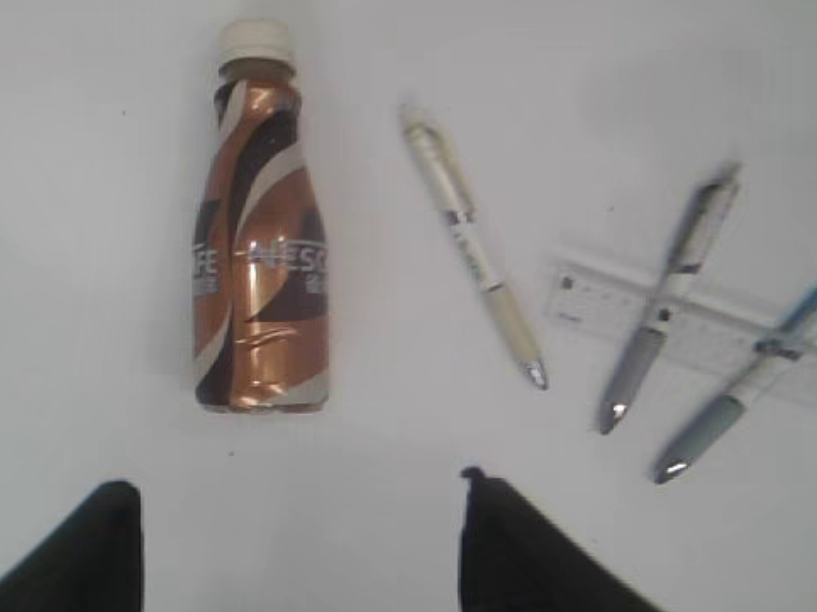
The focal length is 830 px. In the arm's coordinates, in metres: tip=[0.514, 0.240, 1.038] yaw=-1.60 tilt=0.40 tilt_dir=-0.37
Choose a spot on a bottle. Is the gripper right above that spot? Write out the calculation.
Bottle: pixel (260, 236)
Where the gripper would land: (222, 406)
Gap right in the picture ≈ 0.014 m
Gap up in the picture ≈ 0.067 m
Picture right, in the arm's axes = (cos(yaw), sin(yaw)) = (cos(-1.60), sin(-1.60)) = (-0.029, -1.000)
Picture up, in the arm's axes = (-sin(yaw), cos(yaw)) = (1.000, -0.029)
Move = gap right × picture right + gap up × picture up = 0.014 × (-0.029, -1.000) + 0.067 × (1.000, -0.029) = (0.067, -0.016) m
New position = tip + move = (0.514, 0.240) + (0.067, -0.016) = (0.581, 0.224) m
Distance to move = √(0.067² + (-0.016)²) = 0.069 m
Lined up (within 0.02 m)? 0.069 ≥ 0.02, so no
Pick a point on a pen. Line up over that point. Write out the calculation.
Pen: pixel (433, 153)
Where the gripper would land: (222, 406)
Gap right in the picture ≈ 0.099 m
Gap up in the picture ≈ 0.112 m
Picture right, in the arm's axes = (cos(yaw), sin(yaw)) = (cos(-1.60), sin(-1.60)) = (-0.029, -1.000)
Picture up, in the arm's axes = (-sin(yaw), cos(yaw)) = (1.000, -0.029)
Move = gap right × picture right + gap up × picture up = 0.099 × (-0.029, -1.000) + 0.112 × (1.000, -0.029) = (0.109, -0.102) m
New position = tip + move = (0.514, 0.240) + (0.109, -0.102) = (0.623, 0.138) m
Distance to move = √(0.109² + (-0.102)²) = 0.149 m
Lined up already (within 0.02 m)? 0.149 ≥ 0.02, so no
